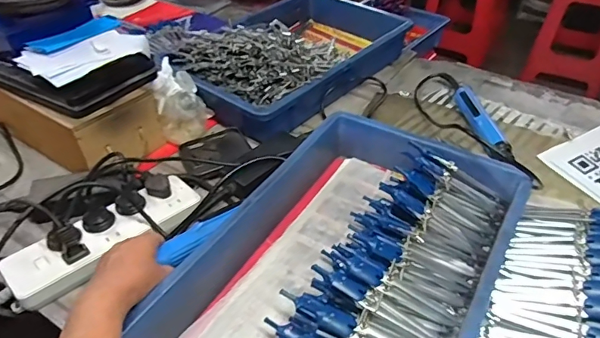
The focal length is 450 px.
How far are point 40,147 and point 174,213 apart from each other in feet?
1.011

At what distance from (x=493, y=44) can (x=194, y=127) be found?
2.108 metres

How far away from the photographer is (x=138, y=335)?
45.1cm

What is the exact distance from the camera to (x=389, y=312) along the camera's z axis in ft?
1.443

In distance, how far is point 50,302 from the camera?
541mm

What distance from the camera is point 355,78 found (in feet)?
2.800

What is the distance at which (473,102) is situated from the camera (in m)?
0.765

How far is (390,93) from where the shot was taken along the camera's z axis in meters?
0.867

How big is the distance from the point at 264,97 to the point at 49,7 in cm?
33.9

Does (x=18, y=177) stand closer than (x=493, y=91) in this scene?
Yes

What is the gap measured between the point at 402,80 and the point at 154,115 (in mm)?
477

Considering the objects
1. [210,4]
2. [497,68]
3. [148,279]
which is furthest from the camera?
[497,68]

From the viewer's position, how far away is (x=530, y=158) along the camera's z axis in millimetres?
698

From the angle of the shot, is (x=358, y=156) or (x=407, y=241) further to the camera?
(x=358, y=156)

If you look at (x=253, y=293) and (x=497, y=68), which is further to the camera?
(x=497, y=68)

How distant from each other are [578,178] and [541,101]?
8.80 inches

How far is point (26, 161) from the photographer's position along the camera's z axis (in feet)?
2.499

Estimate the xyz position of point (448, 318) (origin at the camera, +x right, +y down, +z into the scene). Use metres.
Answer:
(0.156, 0.157, 0.456)

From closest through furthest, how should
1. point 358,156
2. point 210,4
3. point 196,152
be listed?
point 358,156 < point 196,152 < point 210,4

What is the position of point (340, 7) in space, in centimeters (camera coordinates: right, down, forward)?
(9.5, -37.0, 104.1)

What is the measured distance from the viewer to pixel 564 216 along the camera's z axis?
0.556 meters

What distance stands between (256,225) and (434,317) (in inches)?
10.25

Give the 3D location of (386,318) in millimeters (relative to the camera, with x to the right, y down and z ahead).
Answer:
(86, 148, 436)
